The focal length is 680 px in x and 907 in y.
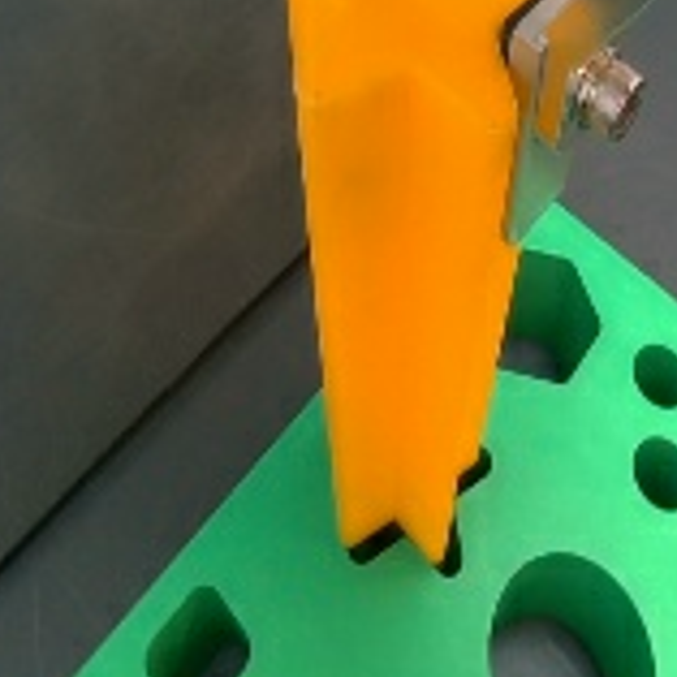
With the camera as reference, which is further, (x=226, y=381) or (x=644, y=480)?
(x=226, y=381)

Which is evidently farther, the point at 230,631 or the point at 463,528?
the point at 230,631

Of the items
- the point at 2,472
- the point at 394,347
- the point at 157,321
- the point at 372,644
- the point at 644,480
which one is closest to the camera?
the point at 394,347

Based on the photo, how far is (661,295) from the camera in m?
0.269

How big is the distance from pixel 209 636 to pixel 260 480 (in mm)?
47

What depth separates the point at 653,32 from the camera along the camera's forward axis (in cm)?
41.9

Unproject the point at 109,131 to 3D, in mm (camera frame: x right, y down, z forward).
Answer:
(-96, -66, 292)

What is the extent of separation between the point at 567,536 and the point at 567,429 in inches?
1.24

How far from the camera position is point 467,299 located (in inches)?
5.34

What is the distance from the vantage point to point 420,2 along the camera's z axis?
0.118 meters

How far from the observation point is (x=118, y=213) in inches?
11.66

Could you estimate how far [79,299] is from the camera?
0.290m

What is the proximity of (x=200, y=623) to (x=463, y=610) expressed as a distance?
9.0cm

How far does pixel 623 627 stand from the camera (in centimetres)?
22.9

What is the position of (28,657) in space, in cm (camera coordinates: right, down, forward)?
(-11.6, 8.9, 27.3)

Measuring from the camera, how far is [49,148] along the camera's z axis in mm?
281

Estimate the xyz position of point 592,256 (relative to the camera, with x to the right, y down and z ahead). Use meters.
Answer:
(0.109, -0.026, 0.278)

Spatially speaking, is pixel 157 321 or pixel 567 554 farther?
pixel 157 321

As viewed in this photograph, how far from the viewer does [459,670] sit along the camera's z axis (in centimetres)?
21.3

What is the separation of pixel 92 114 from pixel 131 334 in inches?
2.82

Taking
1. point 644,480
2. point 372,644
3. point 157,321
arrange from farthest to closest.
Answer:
point 157,321 → point 644,480 → point 372,644

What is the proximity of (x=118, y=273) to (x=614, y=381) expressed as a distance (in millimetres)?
207

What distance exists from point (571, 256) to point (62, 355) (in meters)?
0.214
